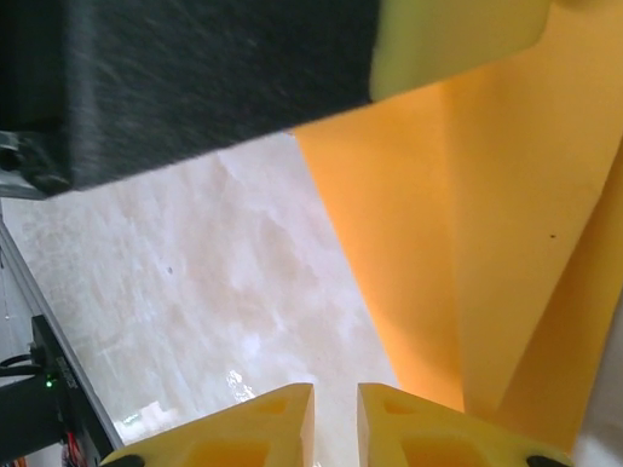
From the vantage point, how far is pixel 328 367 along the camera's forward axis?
0.484 feet

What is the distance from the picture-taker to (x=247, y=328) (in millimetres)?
181

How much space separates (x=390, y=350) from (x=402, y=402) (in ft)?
0.152

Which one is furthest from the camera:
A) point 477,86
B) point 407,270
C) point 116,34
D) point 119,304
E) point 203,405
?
point 119,304

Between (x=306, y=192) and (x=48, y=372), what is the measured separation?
0.380 metres

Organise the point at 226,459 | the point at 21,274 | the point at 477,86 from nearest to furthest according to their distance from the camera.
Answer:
the point at 226,459 < the point at 477,86 < the point at 21,274

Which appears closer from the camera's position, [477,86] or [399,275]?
[477,86]

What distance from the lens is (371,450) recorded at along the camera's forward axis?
6.5 centimetres

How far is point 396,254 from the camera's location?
0.389 ft

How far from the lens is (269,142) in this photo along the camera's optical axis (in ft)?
0.497

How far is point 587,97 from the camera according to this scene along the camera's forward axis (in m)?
0.079

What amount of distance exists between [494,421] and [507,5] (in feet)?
0.280

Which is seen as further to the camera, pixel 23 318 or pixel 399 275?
pixel 23 318

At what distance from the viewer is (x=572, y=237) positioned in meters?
0.085

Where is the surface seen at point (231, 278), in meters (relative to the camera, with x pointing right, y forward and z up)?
(-0.030, 0.184, -0.017)

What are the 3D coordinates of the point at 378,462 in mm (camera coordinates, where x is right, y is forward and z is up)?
(9, 62, -30)

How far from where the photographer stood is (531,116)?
87 millimetres

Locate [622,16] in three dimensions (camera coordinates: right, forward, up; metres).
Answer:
(0.050, 0.073, 0.035)

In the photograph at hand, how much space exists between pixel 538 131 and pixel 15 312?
26.54 inches

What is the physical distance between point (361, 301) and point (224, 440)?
2.65 inches

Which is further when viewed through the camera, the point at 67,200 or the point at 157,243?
the point at 67,200

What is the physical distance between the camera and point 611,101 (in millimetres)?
77

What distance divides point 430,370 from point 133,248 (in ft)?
0.626
